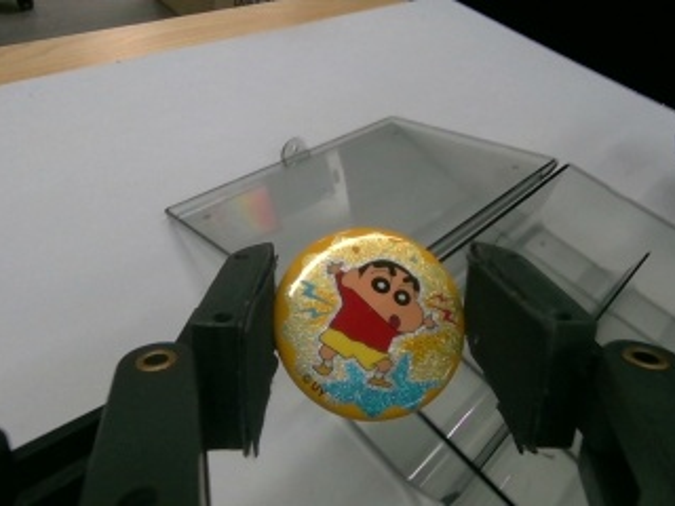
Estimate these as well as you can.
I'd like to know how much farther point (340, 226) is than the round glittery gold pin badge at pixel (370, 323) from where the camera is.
16.9 centimeters
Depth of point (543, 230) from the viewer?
28.4 centimeters
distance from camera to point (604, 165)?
35.0 centimeters
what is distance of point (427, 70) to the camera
40.8 centimeters
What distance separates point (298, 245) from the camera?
24.2 centimeters
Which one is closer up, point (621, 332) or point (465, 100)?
point (621, 332)
